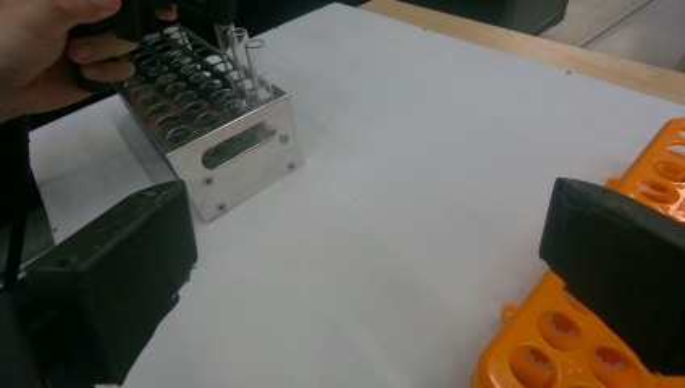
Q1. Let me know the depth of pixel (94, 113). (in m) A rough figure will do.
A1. 0.43 meters

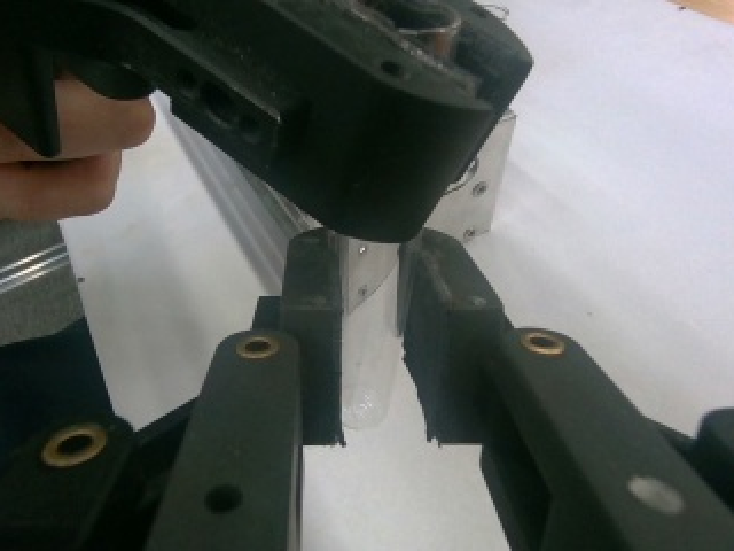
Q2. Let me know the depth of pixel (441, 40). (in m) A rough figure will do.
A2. 0.07 meters

